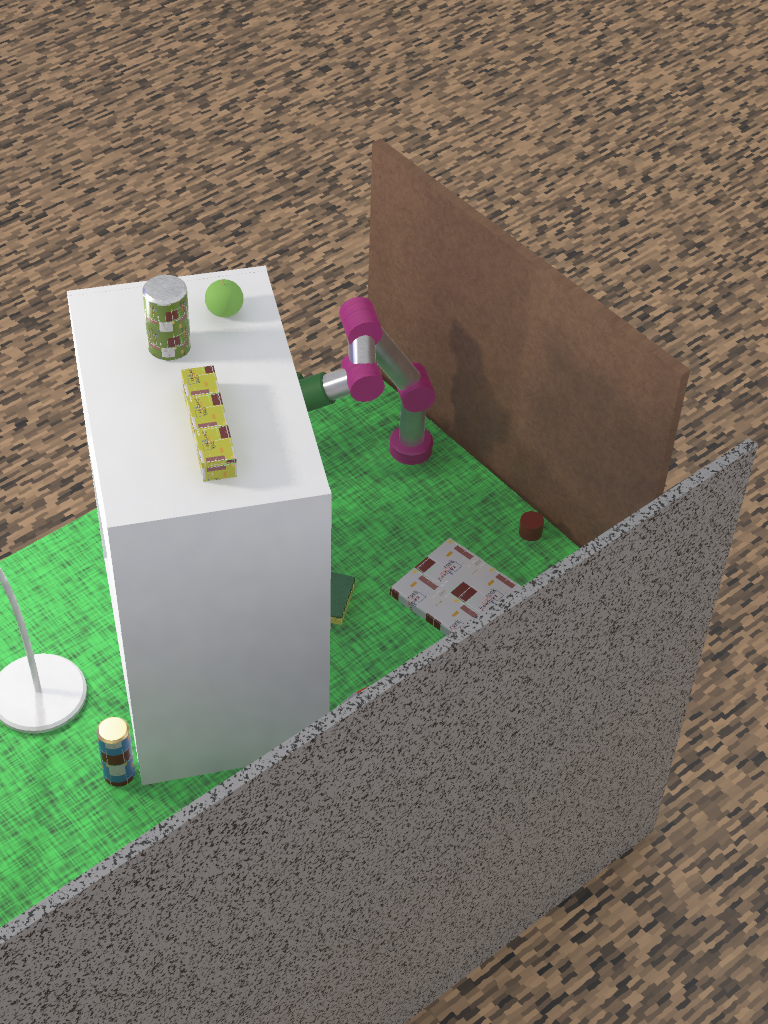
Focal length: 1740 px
Q1. Report the depth value at the can near (167, 317).
A1. around 2.59m

Q2. Report the depth value at the box near (208, 423).
A2. around 2.52m

Q3. Report the depth value at the surface at (197, 669).
A3. around 2.72m

Q4. Report the depth value at the surface at (109, 474).
A4. around 2.50m

Q5. Report the depth value at the surface at (286, 56).
A5. around 5.46m

